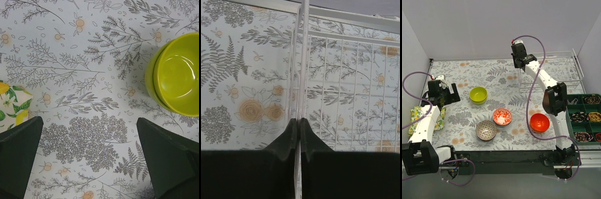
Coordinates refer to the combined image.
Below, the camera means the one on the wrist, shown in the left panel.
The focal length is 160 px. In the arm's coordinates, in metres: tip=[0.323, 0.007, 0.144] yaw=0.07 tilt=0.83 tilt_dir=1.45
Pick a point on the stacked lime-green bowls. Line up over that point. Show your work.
Stacked lime-green bowls: at (189, 74)
Going straight down, the gripper lands at: (75, 106)
Offset right in the image ~ 0.182 m
Offset up in the image ~ 0.053 m
Image right, in the arm's axes = (cos(yaw), sin(yaw)) = (cos(0.07), sin(0.07)) = (0.998, 0.070)
Image up, in the arm's axes = (-sin(yaw), cos(yaw)) = (-0.070, 0.998)
Move = offset right * image right + offset up * image up = 0.182 * (0.998, 0.070) + 0.053 * (-0.070, 0.998) = (0.178, 0.066) m
Target = tip + move = (0.323, 0.007) + (0.178, 0.066) = (0.501, 0.073) m
Distance to move = sqrt(0.178**2 + 0.066**2) = 0.190 m
Already lined up (within 0.02 m)? 0.190 >= 0.02, so no
